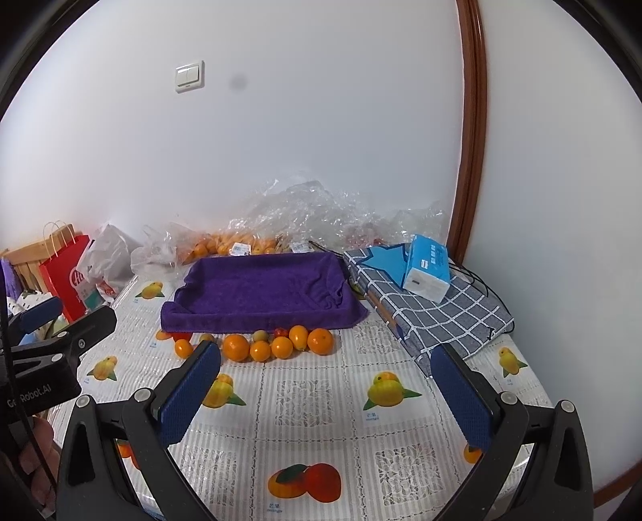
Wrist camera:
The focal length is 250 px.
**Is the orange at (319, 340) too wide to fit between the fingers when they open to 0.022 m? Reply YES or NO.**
YES.

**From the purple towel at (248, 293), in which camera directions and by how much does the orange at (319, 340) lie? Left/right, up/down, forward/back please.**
Right: 0.152 m, down: 0.060 m, back: 0.130 m.

